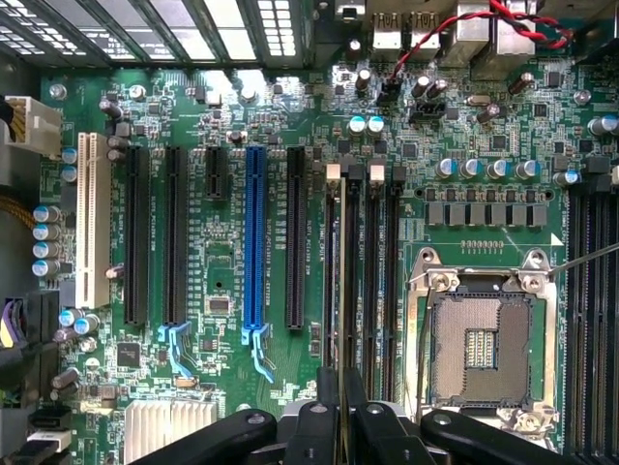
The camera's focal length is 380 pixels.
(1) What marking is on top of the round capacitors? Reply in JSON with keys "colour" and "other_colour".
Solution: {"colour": "blue", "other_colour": "silver"}
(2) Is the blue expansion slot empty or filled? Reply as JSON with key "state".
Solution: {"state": "empty"}
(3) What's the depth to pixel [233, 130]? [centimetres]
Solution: 19.8 centimetres
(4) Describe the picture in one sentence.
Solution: A black gripper reaches over a green computer motherboard with expansion slots, memory slots and an empty processor socket.
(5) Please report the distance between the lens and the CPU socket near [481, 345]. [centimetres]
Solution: 19.4 centimetres
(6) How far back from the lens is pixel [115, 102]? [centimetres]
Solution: 19.8 centimetres
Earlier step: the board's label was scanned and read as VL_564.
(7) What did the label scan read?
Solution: VL_564
